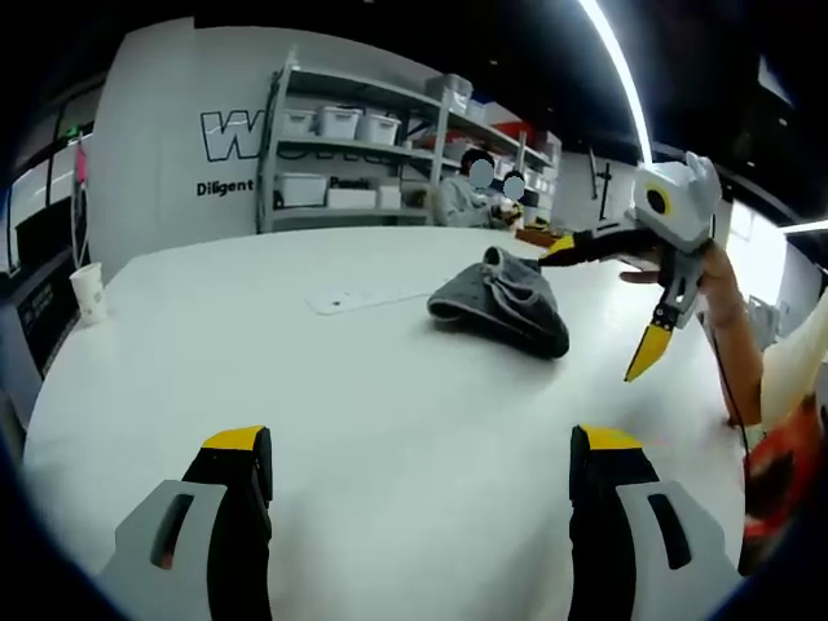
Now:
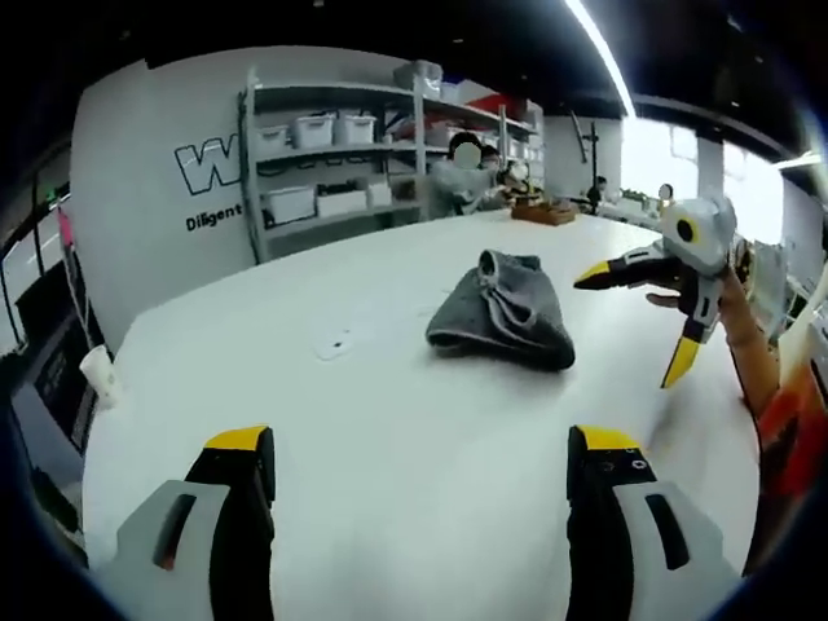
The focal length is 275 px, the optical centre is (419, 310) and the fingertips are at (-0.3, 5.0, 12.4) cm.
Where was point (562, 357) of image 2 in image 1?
[557, 343]
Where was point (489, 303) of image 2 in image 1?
[491, 286]
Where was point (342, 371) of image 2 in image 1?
[338, 329]
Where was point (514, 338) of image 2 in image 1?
[513, 315]
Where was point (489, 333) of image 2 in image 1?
[489, 310]
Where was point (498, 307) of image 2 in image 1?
[500, 290]
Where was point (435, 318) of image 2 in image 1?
[438, 292]
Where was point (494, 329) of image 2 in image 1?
[495, 305]
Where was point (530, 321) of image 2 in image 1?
[532, 299]
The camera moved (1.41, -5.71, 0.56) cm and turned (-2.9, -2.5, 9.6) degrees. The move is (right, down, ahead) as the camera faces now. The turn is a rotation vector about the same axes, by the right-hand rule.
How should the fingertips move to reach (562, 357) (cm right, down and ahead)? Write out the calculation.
Same point in image 1: (557, 343)
Lens distortion: too large to triangulate
Depth by eye: about 28.1 cm
Right of the camera: about 16.3 cm
Down from the camera: about 5.4 cm
From the fingertips = (right, down, depth) - fingertips = (16.3, 5.4, 28.1) - (-0.3, 5.0, 12.4) = (16.6, 0.4, 15.7) cm
Between the fingers? no
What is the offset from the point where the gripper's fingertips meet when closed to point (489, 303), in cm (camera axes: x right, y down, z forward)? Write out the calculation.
Same point in image 1: (491, 286)
Lens distortion: small
With the camera's turn undone = (491, 286) rotated by (2.9, 2.5, -9.6) degrees = (498, 259)
Disparity in y = 259 - 303 = -44 px
Pixels from centre = 259 - 310 = -51 px
Depth = (focal length * move down - pixels from centre * move ahead) / disparity = (275 * (-5.71) - (-51) * 0.56) / (-44) = (-1570.25 - (-28.56)) / (-44) = -1541.69 / (-44) = 35.0 cm
Right of the camera: about 9.2 cm
Down from the camera: about -0.9 cm
From the fingertips = (right, down, depth) - fingertips = (9.2, -0.9, 35.0) - (-0.3, 5.0, 12.4) = (9.5, -5.9, 22.6) cm
Between the fingers? no
